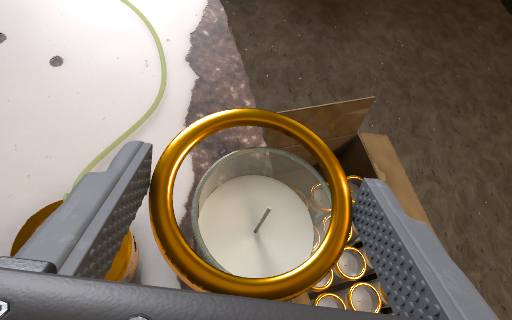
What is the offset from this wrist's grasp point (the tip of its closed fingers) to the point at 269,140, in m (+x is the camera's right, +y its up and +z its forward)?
(0.035, 0.060, 0.798)

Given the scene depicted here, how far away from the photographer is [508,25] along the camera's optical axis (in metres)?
1.741

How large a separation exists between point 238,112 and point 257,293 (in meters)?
0.079

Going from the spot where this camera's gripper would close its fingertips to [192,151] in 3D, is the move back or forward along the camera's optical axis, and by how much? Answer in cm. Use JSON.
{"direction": "forward", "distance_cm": 22.7}

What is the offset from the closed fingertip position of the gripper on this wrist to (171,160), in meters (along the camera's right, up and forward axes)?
(-0.036, 0.009, -0.002)

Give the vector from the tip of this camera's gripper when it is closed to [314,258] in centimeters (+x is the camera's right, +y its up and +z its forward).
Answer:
(2.3, -3.0, -1.0)

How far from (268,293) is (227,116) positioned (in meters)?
0.078

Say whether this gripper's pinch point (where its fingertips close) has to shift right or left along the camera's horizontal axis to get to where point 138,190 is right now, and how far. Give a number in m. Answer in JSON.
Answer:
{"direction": "left", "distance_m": 0.043}

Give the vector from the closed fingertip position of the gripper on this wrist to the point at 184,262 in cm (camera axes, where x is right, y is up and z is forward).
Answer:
(-2.7, -2.9, -1.8)

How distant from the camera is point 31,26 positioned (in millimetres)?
414

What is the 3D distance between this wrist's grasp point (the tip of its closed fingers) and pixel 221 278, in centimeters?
4.2

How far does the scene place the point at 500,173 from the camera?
1340 millimetres

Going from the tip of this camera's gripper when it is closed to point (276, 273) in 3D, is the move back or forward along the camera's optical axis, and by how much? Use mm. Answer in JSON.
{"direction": "forward", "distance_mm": 63}

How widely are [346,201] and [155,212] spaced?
0.261ft

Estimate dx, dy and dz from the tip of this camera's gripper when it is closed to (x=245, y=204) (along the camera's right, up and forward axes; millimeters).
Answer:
(-7, -20, 81)

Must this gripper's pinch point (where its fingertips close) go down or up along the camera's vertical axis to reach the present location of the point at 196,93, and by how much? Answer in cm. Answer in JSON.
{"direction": "up", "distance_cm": 8.5}

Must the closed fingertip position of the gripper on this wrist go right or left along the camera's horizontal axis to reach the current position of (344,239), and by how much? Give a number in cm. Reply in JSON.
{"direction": "right", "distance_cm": 3.6}

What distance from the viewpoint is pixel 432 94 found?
1460 mm

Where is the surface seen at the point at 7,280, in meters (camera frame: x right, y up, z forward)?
(-0.040, -0.019, 0.058)

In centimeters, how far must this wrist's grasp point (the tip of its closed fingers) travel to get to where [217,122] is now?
3.3
